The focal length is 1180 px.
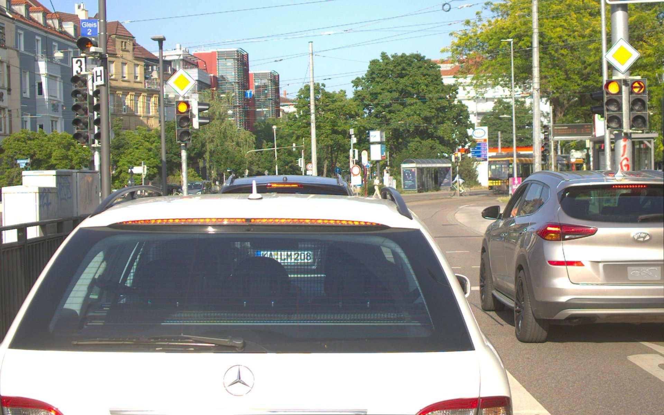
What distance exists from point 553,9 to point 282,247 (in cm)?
6744

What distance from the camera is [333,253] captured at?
3647 mm

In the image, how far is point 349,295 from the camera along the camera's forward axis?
144 inches

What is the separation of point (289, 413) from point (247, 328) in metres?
0.31

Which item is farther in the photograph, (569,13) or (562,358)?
(569,13)

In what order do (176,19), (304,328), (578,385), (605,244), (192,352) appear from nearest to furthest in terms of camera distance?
(192,352), (304,328), (578,385), (605,244), (176,19)

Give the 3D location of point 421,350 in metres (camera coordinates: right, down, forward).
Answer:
(0.26, 0.42, 3.40)

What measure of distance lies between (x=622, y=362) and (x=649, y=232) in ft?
3.81

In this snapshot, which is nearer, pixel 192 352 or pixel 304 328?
pixel 192 352

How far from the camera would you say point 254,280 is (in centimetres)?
352

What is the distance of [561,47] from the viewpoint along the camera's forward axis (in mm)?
67476

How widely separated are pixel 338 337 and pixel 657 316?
7211mm

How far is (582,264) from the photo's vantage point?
1088 cm

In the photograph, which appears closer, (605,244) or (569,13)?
(605,244)

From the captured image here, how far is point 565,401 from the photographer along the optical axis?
8.46 metres

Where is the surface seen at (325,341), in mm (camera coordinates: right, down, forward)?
(-13, 391, 3378)

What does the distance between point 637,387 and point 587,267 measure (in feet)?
5.41

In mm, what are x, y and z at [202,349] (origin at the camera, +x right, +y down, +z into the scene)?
(-352, 403, 3281)

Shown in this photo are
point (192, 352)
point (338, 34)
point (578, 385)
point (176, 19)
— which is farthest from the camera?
point (338, 34)

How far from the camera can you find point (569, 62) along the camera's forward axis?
2701 inches

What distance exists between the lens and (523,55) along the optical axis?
233 ft

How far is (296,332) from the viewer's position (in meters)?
3.46

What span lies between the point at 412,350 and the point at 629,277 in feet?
24.6
